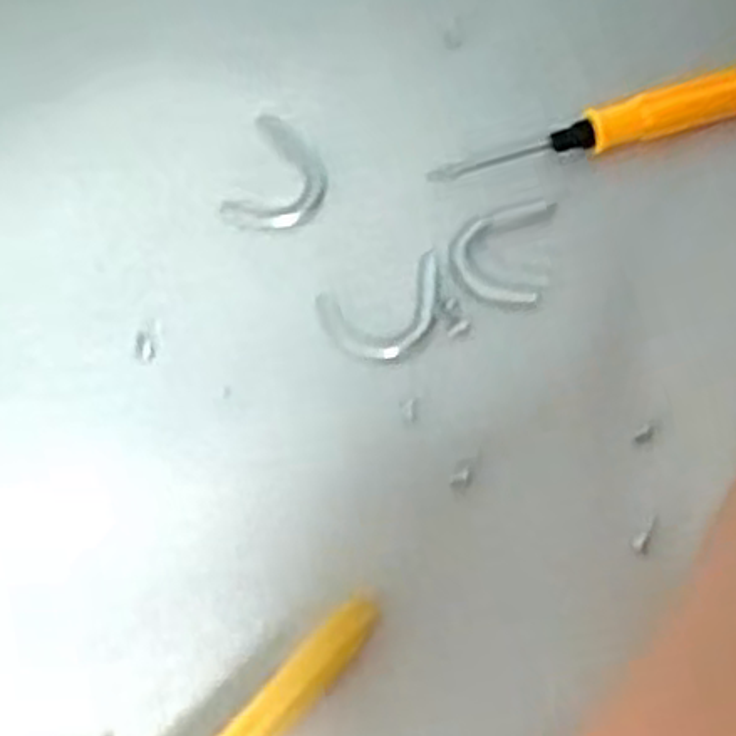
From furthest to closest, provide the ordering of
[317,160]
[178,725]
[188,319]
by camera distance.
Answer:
[317,160] → [188,319] → [178,725]

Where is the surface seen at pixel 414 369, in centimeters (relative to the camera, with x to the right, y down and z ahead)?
(1.5, 0.1, 35.9)

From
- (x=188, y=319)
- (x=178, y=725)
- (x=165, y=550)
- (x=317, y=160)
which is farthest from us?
(x=317, y=160)

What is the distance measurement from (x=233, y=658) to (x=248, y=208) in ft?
0.536

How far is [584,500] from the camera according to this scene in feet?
1.077

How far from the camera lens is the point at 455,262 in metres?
0.382

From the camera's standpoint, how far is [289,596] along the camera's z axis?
1.038 ft

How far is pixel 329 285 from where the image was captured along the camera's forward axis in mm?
381

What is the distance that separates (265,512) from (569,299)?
122mm

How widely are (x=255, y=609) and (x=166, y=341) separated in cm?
10.0

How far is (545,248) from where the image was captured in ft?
1.259

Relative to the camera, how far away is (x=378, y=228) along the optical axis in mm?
393

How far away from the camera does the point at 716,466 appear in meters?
0.329

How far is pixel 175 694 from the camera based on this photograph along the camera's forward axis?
0.302 m

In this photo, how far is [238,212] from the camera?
1.317 feet

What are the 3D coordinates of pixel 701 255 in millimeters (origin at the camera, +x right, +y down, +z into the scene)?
(113, -38, 378)

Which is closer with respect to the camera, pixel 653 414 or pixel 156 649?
pixel 156 649

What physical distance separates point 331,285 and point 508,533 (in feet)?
0.353

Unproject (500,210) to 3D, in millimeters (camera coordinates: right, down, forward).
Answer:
(46, -54, 393)

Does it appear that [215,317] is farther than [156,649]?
Yes

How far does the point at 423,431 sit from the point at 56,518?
111mm

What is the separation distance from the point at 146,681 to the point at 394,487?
0.089 m

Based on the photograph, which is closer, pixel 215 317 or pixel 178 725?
pixel 178 725
